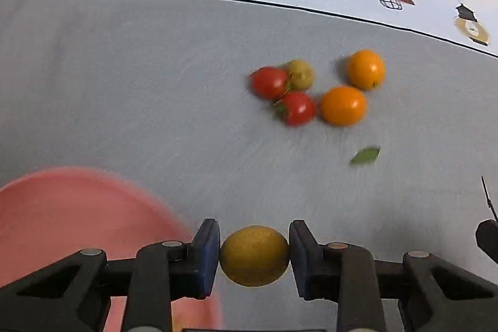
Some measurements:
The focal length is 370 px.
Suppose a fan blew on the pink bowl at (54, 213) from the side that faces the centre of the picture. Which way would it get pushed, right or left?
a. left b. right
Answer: a. left
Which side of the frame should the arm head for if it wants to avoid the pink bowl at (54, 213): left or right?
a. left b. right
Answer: b. right
